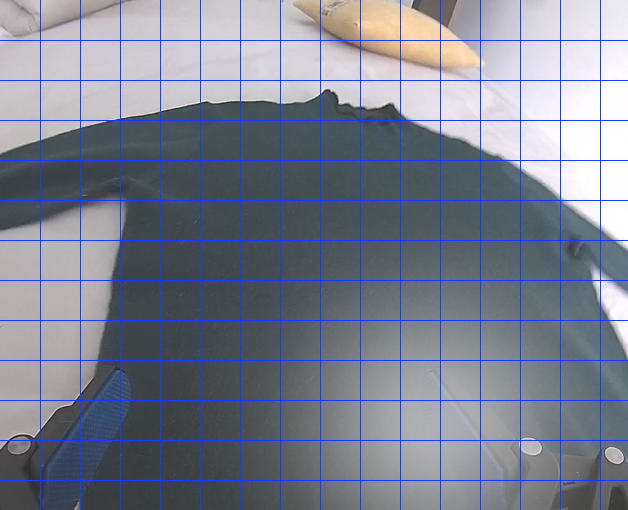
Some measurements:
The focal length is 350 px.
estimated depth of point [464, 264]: 333 mm.
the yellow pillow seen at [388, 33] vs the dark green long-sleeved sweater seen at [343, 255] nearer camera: The dark green long-sleeved sweater.
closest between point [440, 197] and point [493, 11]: Point [440, 197].
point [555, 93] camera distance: 1512 mm.
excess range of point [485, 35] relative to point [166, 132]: 1563 mm.
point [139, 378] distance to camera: 190 mm.
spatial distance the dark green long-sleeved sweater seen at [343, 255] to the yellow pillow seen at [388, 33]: 764 mm.
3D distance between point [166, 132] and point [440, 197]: 339 mm.
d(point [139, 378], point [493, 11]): 2776 mm.
